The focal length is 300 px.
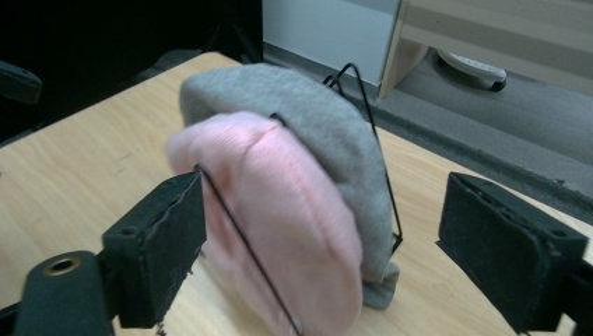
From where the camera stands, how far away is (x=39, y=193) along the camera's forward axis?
1.222ft

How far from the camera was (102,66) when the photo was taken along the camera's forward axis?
138.5 cm

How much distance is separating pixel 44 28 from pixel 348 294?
1470mm

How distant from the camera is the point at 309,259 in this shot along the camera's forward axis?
0.561 feet

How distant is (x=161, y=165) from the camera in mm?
406

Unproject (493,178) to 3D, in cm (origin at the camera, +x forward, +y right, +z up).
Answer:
(116.7, 76.6, -3.8)

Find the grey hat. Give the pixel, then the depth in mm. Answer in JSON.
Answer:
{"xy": [315, 119], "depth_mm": 203}

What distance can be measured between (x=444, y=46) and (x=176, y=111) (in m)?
1.146

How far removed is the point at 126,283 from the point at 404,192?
1.195ft

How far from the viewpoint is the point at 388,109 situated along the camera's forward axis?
1.457m

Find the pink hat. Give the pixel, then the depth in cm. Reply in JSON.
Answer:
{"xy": [280, 210], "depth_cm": 15.9}

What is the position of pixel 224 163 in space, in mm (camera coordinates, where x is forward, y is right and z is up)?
(159, -37, 3)

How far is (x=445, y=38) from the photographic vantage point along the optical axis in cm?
119.3

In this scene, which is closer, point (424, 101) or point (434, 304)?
point (434, 304)

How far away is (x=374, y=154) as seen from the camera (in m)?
0.196

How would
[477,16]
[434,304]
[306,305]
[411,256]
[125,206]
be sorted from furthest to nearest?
[477,16]
[125,206]
[411,256]
[434,304]
[306,305]

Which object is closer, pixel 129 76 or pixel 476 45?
pixel 476 45

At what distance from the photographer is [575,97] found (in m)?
1.543

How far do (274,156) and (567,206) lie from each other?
1367mm
